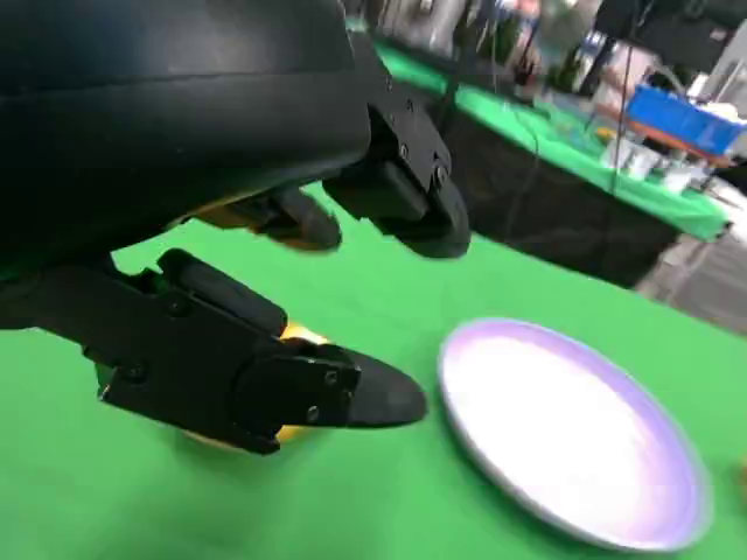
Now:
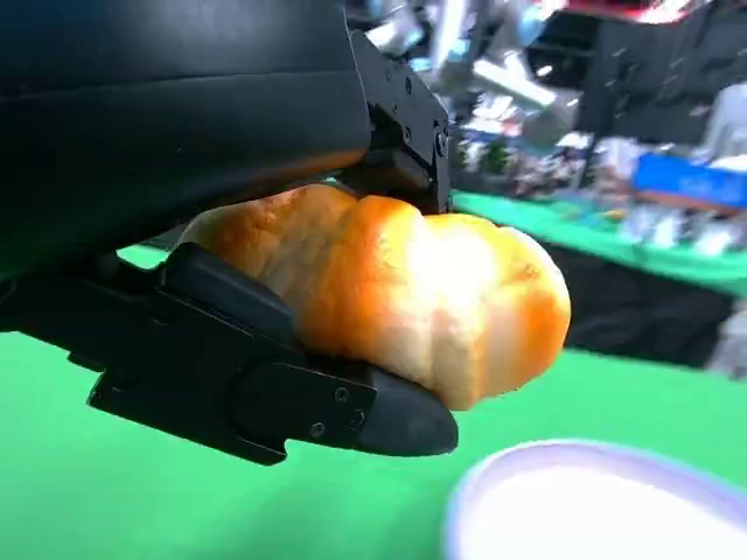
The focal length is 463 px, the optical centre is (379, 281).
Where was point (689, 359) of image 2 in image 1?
[625, 277]
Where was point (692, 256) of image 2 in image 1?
[658, 191]
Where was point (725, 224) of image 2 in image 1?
[694, 166]
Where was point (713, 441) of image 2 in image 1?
[616, 340]
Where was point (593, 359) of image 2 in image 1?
[550, 269]
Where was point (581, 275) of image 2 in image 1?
[559, 191]
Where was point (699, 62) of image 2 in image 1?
out of view
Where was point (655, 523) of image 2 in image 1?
[561, 380]
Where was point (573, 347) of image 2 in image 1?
[536, 251]
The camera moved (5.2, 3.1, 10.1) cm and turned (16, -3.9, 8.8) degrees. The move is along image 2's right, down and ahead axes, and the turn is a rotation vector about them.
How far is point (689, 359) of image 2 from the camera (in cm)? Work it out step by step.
Match in image 1: (625, 277)
Lens distortion: small
Without the rotation = (625, 277) rotated by (-16, 3.9, -8.8) degrees = (681, 368)
Shift in y = 368 - 359 = 9 px, too small to triangulate
Depth: about 90.8 cm
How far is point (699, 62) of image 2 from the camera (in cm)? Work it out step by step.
Match in image 1: out of view, so can't triangulate
Depth: about 188.6 cm
